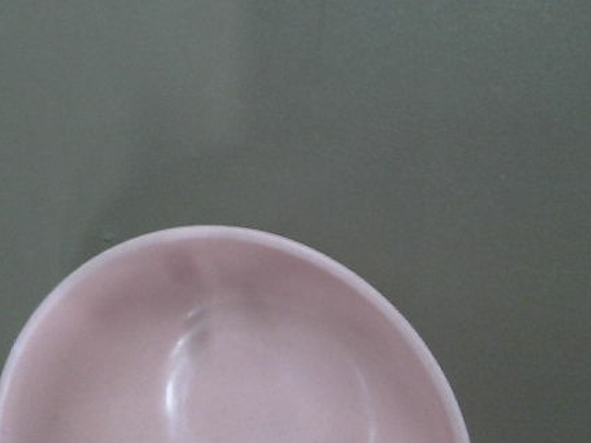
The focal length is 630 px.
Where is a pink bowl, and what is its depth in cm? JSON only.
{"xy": [211, 376], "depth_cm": 22.3}
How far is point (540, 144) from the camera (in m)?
0.202
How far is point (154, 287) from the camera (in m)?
0.198
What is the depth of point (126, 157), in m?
0.235
